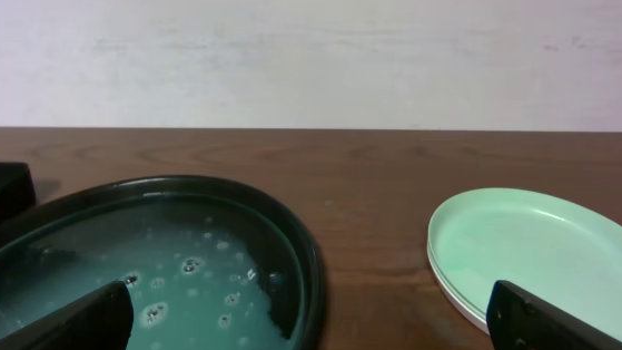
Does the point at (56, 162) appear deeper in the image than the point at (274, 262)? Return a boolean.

True

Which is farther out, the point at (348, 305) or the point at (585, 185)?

The point at (585, 185).

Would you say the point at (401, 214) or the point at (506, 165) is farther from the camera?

The point at (506, 165).

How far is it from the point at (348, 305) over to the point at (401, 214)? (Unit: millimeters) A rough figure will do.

144 millimeters.

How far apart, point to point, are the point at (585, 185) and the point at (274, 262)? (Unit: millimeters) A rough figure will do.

395 millimeters.

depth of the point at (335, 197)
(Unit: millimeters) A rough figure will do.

438 millimeters.

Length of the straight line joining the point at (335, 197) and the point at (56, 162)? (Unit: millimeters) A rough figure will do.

436 millimeters.

